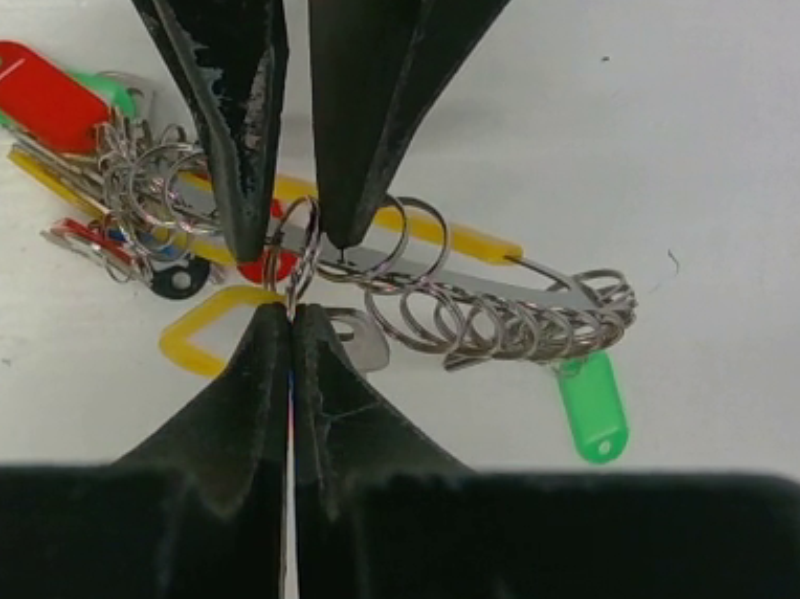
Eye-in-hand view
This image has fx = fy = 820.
To nest the red tag seen at [59, 109] onto the green-tagged key seen at [589, 392], which horizontal direction must the red tag seen at [59, 109] move as the camera sees it: right or left? Return JSON.
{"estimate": "right"}

If I pad the canvas so the red tag seen at [59, 109] ends up centred, which side needs the extra padding, left or right? Return JSON.
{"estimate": "left"}

If the gripper must avoid moving toward the green-tagged key seen at [589, 392], should it shift left or right in the camera image? Return JSON.
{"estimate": "left"}

